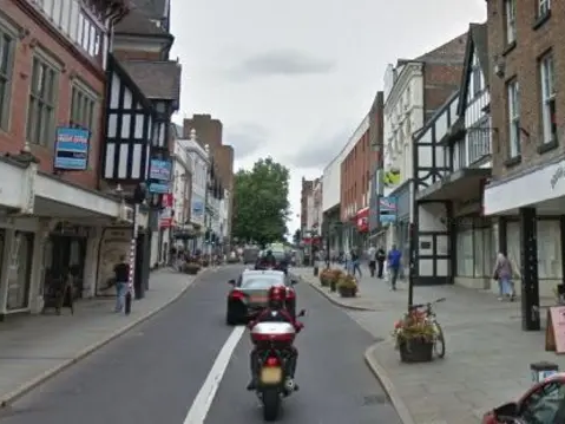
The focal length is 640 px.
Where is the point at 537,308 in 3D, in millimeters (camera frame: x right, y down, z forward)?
(5673, 2157, 14450)

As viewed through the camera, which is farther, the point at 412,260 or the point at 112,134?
the point at 112,134

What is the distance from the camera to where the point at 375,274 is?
40.3 m

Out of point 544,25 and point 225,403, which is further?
point 544,25

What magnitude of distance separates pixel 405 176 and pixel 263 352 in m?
31.5

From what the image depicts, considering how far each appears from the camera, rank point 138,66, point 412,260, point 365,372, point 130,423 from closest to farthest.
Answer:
point 130,423
point 365,372
point 412,260
point 138,66

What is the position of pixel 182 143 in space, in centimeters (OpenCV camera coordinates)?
(-933, -637, 5872)

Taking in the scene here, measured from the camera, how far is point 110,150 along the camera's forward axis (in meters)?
23.3

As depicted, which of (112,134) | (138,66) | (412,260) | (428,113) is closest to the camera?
(412,260)

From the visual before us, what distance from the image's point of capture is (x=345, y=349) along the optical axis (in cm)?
1330

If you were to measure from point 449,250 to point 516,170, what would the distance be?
1555cm

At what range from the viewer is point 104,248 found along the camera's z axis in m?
24.8

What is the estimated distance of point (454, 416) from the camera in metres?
7.71

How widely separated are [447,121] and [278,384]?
25.7 meters

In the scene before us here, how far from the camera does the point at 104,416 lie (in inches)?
305

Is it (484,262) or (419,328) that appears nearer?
(419,328)

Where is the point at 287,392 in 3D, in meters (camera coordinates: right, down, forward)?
(0.06, 2.24, 7.89)

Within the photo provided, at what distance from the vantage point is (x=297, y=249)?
75.2 m

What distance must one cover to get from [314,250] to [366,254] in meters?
12.4

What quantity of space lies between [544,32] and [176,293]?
60.4 feet

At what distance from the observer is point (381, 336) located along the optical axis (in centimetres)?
1524

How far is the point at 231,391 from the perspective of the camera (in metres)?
9.19

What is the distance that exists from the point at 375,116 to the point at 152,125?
30.2 m
